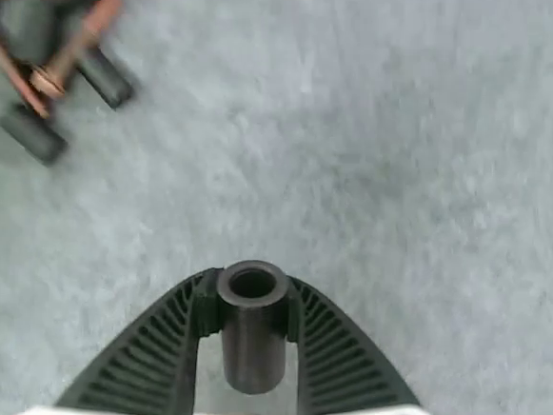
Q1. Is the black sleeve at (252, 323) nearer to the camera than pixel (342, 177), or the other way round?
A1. The black sleeve at (252, 323).

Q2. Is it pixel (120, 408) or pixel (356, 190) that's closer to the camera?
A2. Pixel (120, 408).

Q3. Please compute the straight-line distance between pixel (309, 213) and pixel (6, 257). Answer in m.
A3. 0.179m.

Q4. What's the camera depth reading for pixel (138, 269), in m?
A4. 0.254m.

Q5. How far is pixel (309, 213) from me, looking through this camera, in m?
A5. 0.266m.

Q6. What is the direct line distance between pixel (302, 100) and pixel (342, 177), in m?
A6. 0.055m.

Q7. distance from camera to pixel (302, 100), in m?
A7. 0.272m.

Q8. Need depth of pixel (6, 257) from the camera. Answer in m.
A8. 0.249m.

